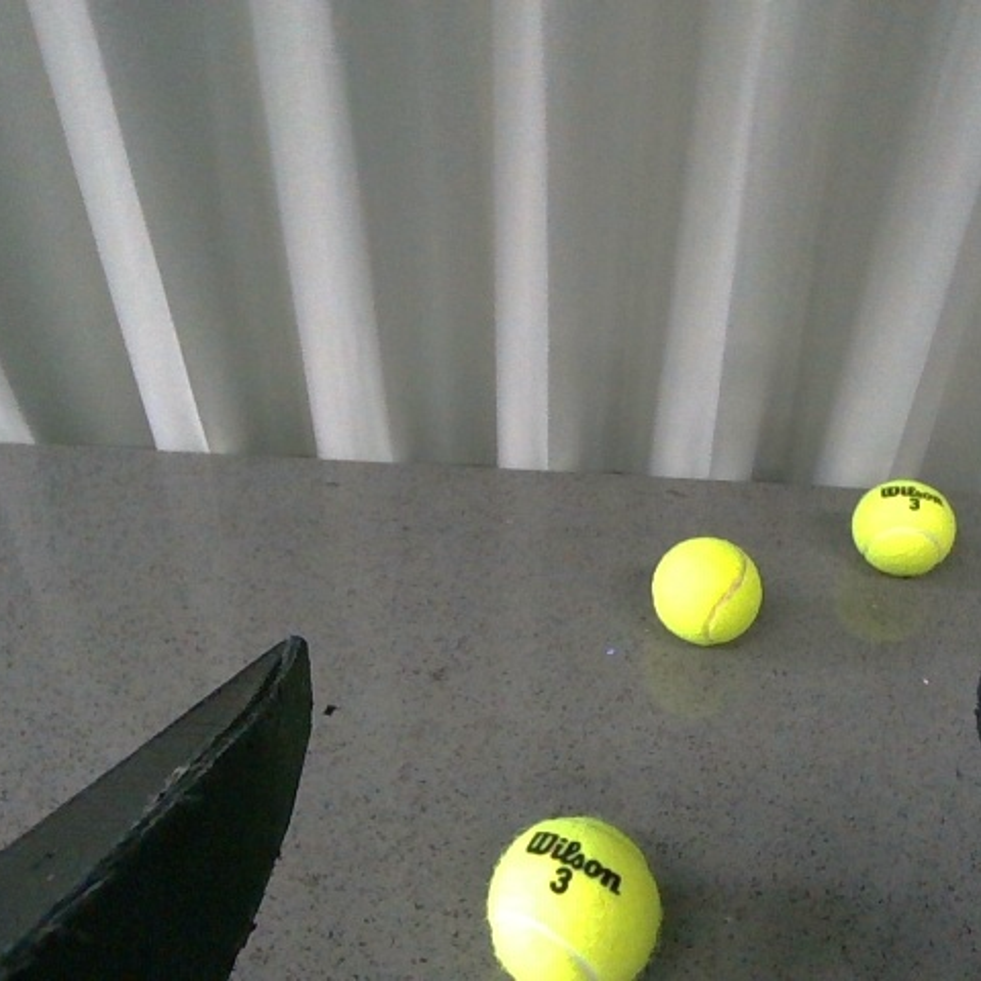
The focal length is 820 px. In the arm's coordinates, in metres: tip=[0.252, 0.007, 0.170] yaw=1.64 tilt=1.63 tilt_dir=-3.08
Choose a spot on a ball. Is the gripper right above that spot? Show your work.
Ball: pixel (571, 898)
Spot straight below the gripper: below the image
Error right in the image ≈ -0.001 m
Error up in the image ≈ 0.120 m
Image right, in the arm's axes = (cos(yaw), sin(yaw)) = (cos(1.64), sin(1.64)) = (-0.069, 0.998)
Image up, in the arm's axes = (-sin(yaw), cos(yaw)) = (-0.998, -0.069)
Move = error right · image right + error up · image up = -0.001 · (-0.069, 0.998) + 0.120 · (-0.998, -0.069) = (-0.120, -0.009) m
New position = tip + move = (0.252, 0.007) + (-0.120, -0.009) = (0.132, -0.002) m
Length of the move = √((-0.120)² + (-0.009)²) = 0.120 m
Lined up (within 0.02 m)? 0.120 ≥ 0.02, so no
